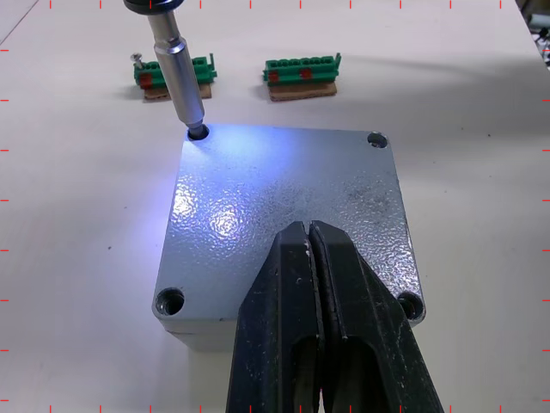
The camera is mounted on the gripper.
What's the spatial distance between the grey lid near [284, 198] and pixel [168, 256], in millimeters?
39

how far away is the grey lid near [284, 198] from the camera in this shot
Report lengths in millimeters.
108

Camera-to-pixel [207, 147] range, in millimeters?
116

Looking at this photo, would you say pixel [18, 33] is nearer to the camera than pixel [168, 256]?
no

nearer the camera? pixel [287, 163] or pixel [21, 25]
pixel [287, 163]

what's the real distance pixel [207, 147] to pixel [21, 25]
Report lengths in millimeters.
212

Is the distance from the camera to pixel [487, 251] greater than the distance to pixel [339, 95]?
no

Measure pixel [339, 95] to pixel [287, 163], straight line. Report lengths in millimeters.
113

